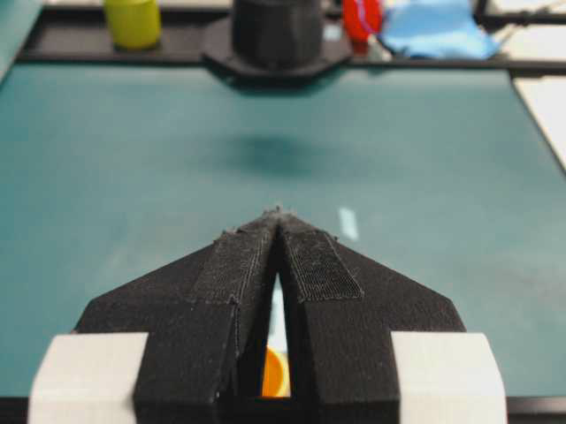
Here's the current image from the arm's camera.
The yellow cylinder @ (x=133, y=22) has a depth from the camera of 0.837 m.
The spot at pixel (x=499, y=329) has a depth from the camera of 0.469 m.
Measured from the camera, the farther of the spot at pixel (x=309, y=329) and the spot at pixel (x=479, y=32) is the spot at pixel (x=479, y=32).
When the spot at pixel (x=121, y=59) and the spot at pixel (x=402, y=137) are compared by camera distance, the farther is the spot at pixel (x=121, y=59).
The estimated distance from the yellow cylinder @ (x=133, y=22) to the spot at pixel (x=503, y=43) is 0.611 m.
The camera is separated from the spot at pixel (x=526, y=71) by 0.861 m.
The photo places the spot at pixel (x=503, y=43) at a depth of 0.954 m.
